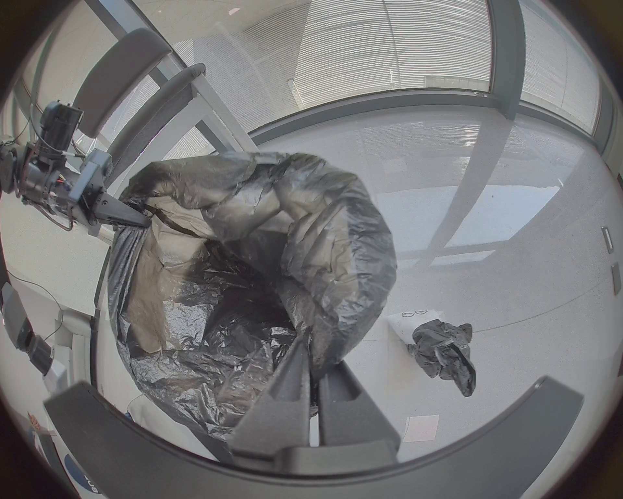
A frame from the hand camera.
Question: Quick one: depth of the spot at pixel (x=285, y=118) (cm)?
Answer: I'd estimate 73.3 cm.

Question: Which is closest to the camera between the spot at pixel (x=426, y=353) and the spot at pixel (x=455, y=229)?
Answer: The spot at pixel (x=426, y=353).

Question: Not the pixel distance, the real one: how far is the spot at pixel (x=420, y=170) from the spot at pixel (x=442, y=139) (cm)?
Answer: 20.1 cm or so.

